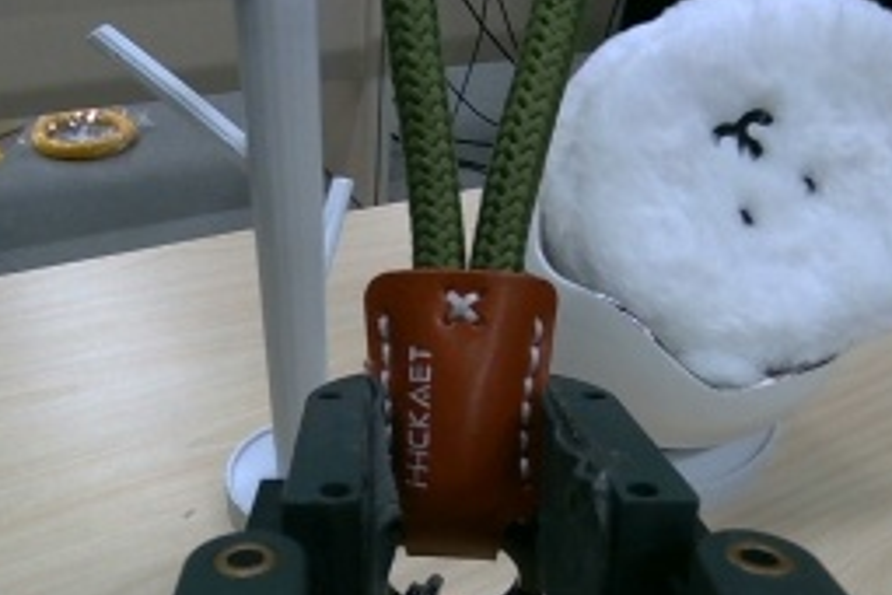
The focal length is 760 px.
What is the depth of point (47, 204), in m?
1.819
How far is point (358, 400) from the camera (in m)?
0.097
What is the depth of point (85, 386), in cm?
33.8
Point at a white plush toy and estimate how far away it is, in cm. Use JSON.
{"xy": [757, 204], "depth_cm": 25.5}
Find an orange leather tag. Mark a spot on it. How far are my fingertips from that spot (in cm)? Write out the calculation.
Where the fingertips would meet: at (460, 435), depth ≈ 11.4 cm
Orange leather tag: at (459, 323), depth ≈ 9.6 cm
Ahead = object depth - fingertip depth = 9.6 - 11.4 = -1.8 cm
Right of the fingertips ≈ -0.1 cm
Down from the fingertips ≈ -1.5 cm
Straight-line distance = √(ahead² + right² + down²) = √((-1.8)² + (-0.1)² + (-1.5)²) = 2.3 cm
